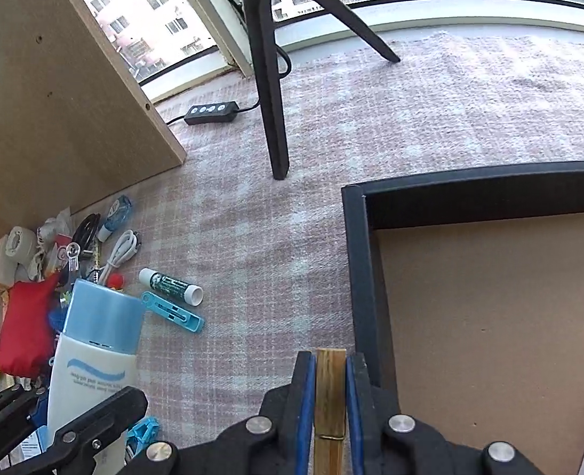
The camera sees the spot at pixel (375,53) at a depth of 30cm.
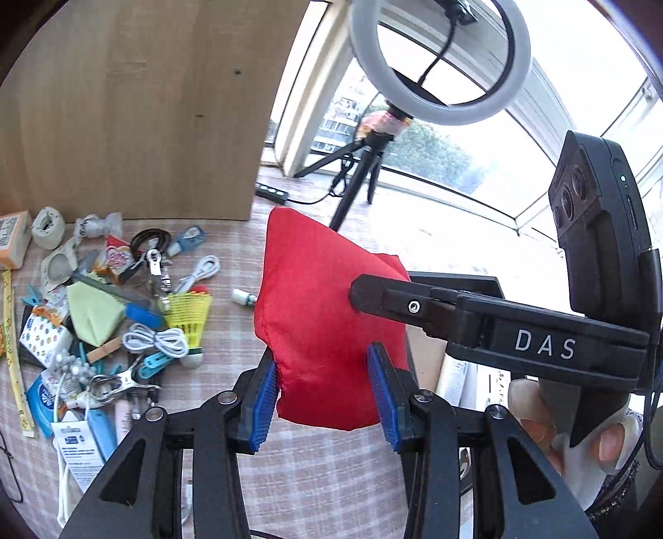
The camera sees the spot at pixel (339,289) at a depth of 12cm.
